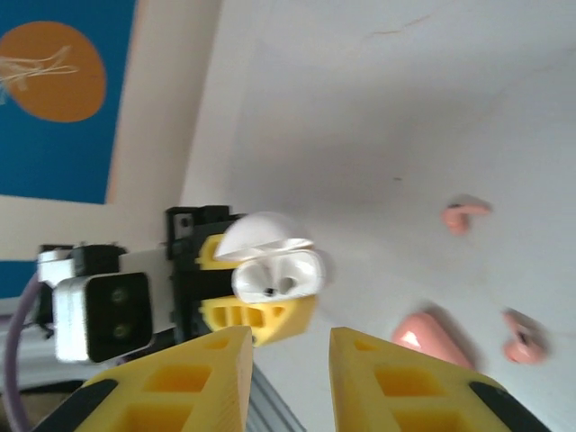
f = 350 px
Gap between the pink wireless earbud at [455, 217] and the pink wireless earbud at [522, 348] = 58 mm
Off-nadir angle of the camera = 52 deg
